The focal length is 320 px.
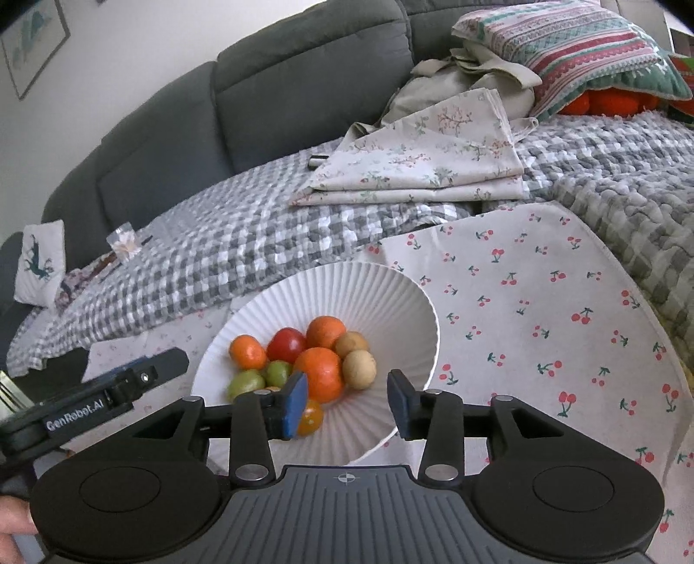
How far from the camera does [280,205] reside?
1.491 feet

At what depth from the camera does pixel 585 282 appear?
201 mm

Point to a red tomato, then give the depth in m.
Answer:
[286,345], 0.260 m

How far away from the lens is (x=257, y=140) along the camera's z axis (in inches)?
30.34

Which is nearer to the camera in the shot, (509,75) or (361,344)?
(361,344)

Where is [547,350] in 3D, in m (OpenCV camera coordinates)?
(0.139, 0.035, 0.193)

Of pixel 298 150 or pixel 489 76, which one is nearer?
pixel 489 76

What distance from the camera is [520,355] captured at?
0.667 ft

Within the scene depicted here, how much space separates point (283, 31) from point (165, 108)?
44.8 cm

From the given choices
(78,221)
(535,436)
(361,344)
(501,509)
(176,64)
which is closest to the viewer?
(501,509)

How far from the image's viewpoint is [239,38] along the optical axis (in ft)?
2.573

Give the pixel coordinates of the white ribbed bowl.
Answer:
(390, 300)

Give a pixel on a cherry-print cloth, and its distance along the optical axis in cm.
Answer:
(542, 304), 21.7 cm

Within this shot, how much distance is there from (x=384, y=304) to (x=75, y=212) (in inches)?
53.26

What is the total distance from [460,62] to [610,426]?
62.9 centimetres

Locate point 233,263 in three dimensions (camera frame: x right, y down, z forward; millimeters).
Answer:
(-153, -47, 411)

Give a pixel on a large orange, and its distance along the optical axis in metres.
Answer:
(320, 372), 0.222 metres

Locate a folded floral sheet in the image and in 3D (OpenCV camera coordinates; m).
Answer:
(416, 169), at (0.086, -0.164, 0.380)

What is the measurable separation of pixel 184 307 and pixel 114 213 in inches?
33.50

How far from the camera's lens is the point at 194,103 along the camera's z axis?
30.09 inches

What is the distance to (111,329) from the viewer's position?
47.4cm

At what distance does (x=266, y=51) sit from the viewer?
672mm

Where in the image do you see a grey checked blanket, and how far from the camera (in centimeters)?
(217, 243), 43.9 centimeters
